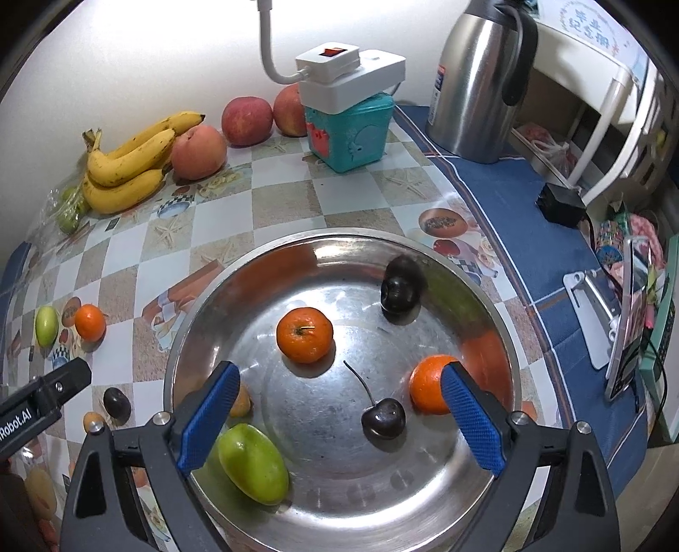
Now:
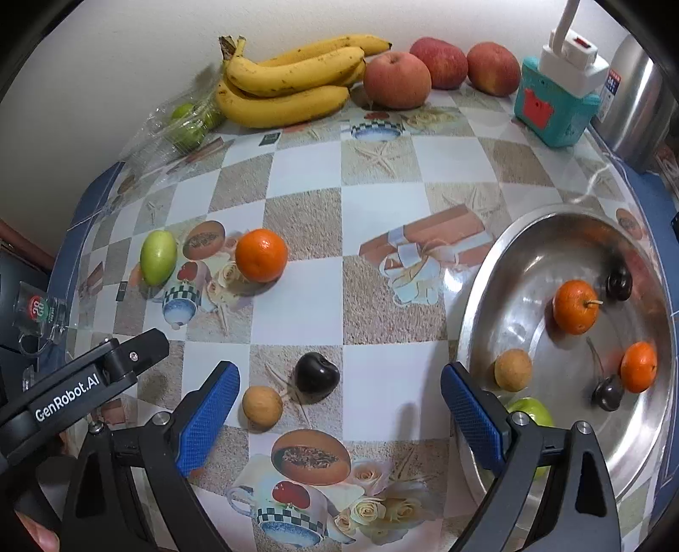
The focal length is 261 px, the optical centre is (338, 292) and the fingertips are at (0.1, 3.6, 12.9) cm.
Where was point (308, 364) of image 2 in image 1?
[108, 395]
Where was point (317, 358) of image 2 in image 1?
[112, 391]
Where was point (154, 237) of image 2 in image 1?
[42, 311]
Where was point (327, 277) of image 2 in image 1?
[125, 335]
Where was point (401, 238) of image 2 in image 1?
[165, 300]
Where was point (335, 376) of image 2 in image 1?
[124, 404]
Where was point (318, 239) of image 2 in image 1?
[122, 307]
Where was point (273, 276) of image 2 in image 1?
[97, 337]
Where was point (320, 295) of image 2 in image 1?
[121, 348]
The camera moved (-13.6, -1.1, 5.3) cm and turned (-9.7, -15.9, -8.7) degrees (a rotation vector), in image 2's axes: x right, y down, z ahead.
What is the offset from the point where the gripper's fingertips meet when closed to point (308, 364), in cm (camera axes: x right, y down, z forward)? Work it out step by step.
Match in image 1: (108, 395)
Lens distortion: too large to triangulate
Estimated depth ~ 14.4 cm
Right of the camera = (x - centre x) * depth / focal length = (308 - 338) * 14.4 / 261 = -1.7 cm
Down from the camera = (y - centre y) * depth / focal length = (364 - 292) * 14.4 / 261 = 4.0 cm
From the fingertips = (right, down, depth) - fingertips = (-1.7, 4.0, 14.4) - (0.1, 3.6, 12.9) = (-1.8, 0.4, 1.5) cm
If I closed now, would that point be between the fingertips? maybe
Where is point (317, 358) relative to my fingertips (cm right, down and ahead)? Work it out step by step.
Match in image 1: (112, 391)
Lens distortion: too large to triangulate
Estimated depth ~ 14.6 cm
Right of the camera = (x - centre x) * depth / focal length = (317 - 338) * 14.6 / 261 = -1.2 cm
Down from the camera = (y - centre y) * depth / focal length = (358 - 292) * 14.6 / 261 = 3.7 cm
From the fingertips = (right, down, depth) - fingertips = (-1.2, 3.7, 14.6) - (0.1, 3.6, 12.9) = (-1.3, 0.1, 1.7) cm
If I closed now, would that point be between the fingertips? no
